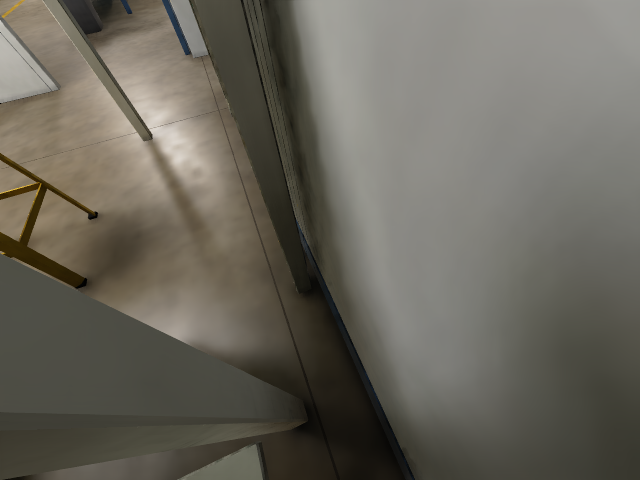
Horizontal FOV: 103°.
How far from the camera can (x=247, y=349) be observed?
74.5 centimetres

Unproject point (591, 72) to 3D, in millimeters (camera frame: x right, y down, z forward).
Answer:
(65, -40, 62)

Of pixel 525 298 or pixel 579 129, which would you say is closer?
pixel 579 129

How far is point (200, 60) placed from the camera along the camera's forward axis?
2039 mm

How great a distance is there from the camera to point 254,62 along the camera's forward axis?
307 millimetres

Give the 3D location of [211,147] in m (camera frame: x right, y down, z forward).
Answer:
(-0.567, -0.483, 1.341)

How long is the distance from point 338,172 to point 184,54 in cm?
264.8

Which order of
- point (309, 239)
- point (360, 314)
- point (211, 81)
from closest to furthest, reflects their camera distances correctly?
point (360, 314)
point (309, 239)
point (211, 81)

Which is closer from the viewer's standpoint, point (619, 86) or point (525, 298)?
point (619, 86)

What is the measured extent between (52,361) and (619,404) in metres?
0.18

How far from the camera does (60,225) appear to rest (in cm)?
109.6

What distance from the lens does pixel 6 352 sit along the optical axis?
0.07 m

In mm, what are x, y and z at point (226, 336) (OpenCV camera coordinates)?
(-281, 290, 772)

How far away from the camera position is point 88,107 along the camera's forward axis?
1.72 meters

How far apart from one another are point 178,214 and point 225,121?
70.2 cm

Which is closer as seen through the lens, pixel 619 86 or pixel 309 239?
pixel 619 86

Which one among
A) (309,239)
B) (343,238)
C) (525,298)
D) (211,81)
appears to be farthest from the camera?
(211,81)

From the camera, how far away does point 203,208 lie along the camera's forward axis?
1089mm

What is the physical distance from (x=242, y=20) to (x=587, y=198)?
1.114 ft

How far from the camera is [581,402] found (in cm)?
9.5

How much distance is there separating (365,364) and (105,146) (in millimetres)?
1744

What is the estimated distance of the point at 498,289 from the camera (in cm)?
11.4

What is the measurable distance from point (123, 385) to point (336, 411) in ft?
2.17
